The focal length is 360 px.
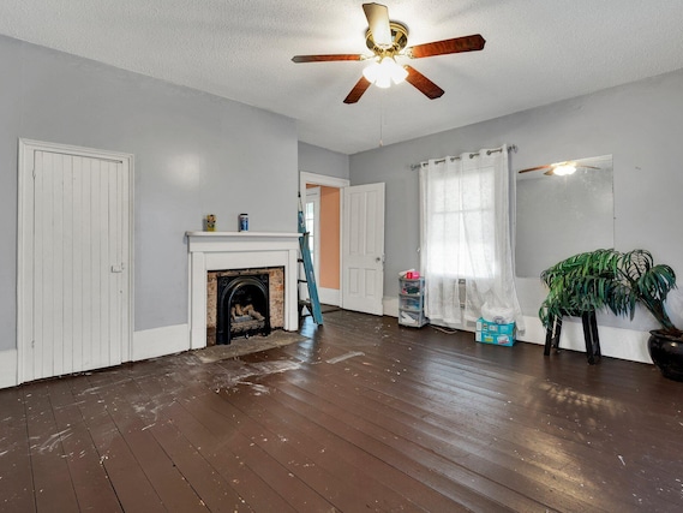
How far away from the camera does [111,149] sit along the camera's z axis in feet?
11.0

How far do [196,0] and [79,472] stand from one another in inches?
115

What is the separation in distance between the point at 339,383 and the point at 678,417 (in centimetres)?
236

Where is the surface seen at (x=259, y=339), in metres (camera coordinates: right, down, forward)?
(-0.97, 0.99, 4.29)

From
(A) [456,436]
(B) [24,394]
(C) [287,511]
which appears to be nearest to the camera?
(C) [287,511]

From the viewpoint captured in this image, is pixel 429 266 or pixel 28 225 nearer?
pixel 28 225

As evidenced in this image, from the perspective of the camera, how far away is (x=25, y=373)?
9.66ft

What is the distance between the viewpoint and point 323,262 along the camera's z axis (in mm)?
7058

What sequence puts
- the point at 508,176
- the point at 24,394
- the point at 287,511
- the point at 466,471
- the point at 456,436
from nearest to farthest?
the point at 287,511 < the point at 466,471 < the point at 456,436 < the point at 24,394 < the point at 508,176

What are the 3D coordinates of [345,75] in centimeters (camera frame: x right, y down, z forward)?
(4, -176, 349)

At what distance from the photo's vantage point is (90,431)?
7.23 ft

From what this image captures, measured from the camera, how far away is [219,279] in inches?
161

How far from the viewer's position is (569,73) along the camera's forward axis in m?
3.40

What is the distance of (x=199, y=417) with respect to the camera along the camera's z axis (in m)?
2.38

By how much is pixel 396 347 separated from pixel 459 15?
3139 millimetres

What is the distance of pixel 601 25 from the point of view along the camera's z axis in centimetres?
266

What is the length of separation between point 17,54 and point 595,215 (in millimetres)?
5595

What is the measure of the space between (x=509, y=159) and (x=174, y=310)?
14.0 ft

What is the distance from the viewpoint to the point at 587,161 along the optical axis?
389 cm

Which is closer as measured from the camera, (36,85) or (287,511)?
(287,511)

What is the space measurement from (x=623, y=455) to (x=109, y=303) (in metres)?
4.00

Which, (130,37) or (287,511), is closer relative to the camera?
(287,511)

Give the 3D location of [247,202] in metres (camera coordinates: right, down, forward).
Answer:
(-1.13, -0.65, 4.34)
